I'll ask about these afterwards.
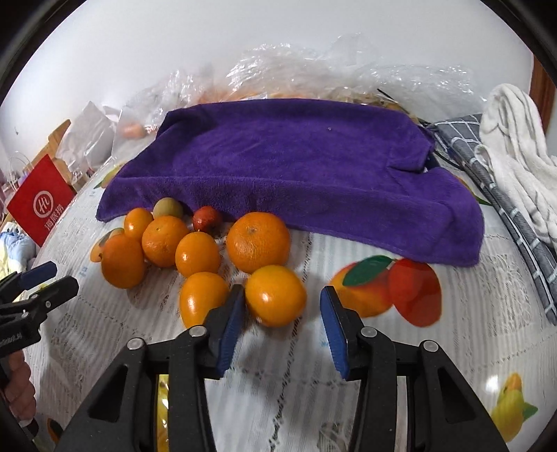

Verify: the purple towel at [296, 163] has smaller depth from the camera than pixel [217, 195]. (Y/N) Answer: N
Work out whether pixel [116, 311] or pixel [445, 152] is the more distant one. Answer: pixel [445, 152]
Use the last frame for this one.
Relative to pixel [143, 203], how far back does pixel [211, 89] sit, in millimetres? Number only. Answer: 118
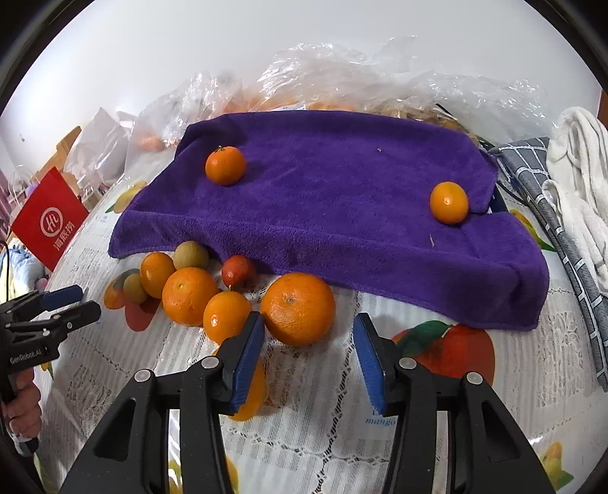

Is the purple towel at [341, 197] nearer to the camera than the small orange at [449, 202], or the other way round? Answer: small orange
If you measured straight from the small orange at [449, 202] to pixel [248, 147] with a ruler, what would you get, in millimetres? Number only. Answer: 242
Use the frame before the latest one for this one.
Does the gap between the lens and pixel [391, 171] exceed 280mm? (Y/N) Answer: N
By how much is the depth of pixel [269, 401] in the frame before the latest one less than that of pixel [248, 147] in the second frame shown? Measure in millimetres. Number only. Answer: 180
